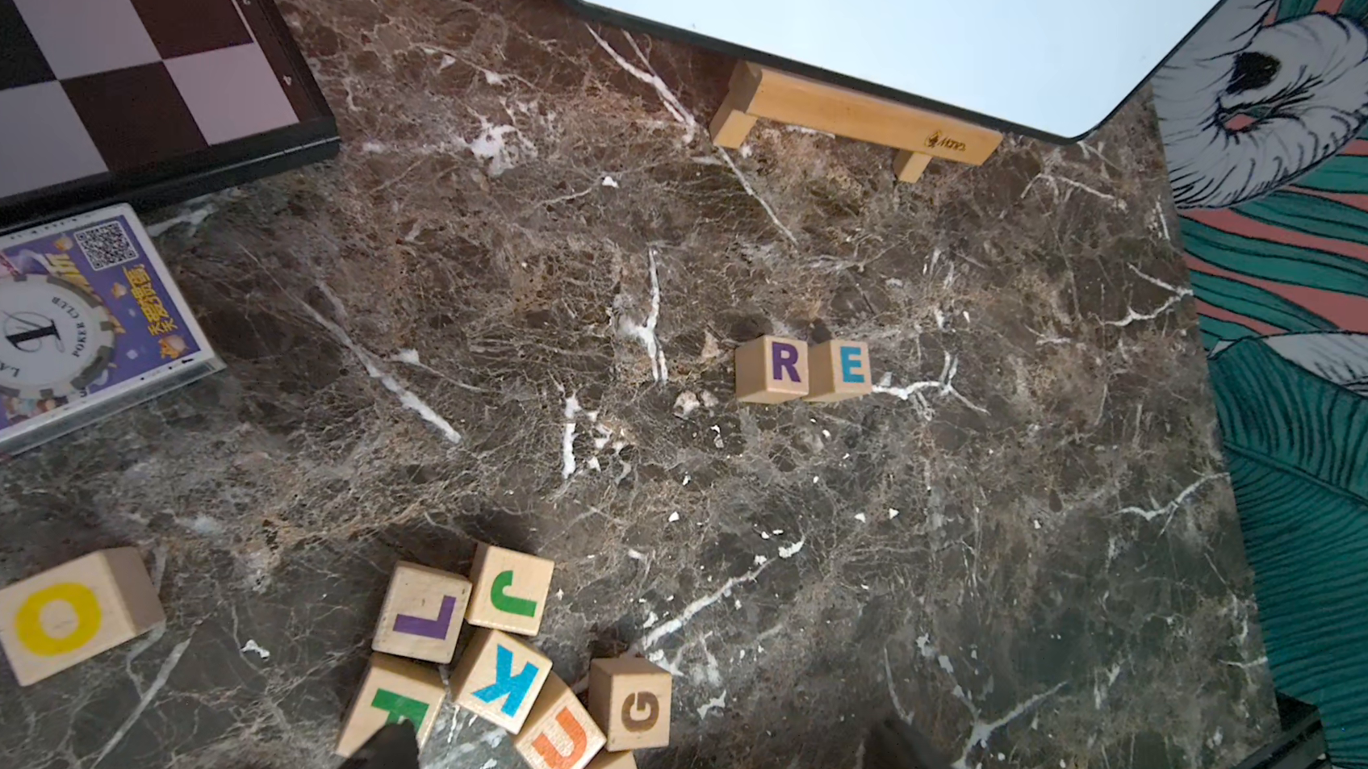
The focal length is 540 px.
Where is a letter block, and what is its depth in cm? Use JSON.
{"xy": [75, 610], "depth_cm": 17.1}
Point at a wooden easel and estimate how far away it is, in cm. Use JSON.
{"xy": [769, 93], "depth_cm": 28.3}
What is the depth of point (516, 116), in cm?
28.4
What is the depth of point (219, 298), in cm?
22.2
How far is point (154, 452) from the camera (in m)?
0.208
